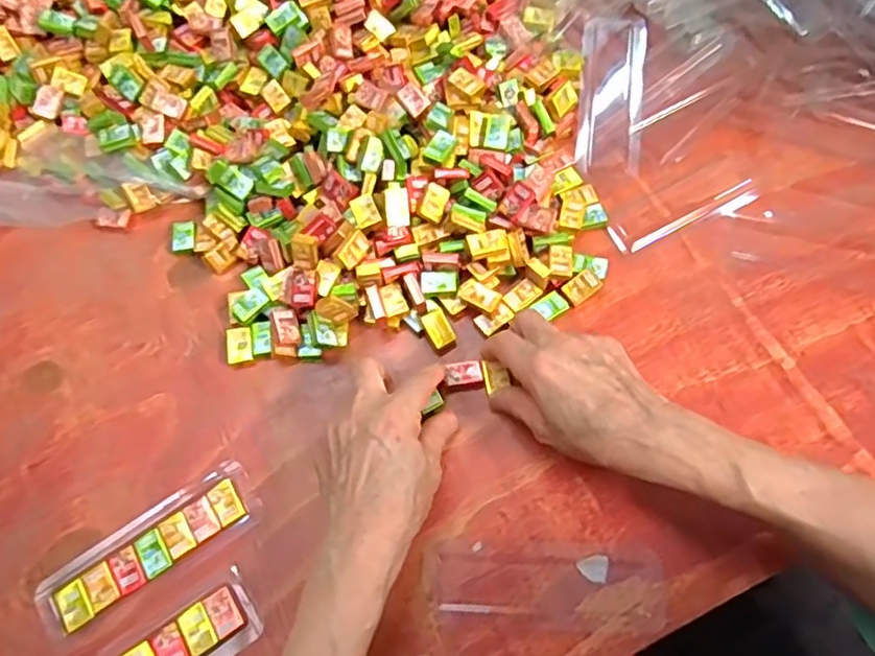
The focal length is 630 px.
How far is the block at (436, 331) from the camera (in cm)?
43.4
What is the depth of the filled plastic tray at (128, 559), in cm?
38.7
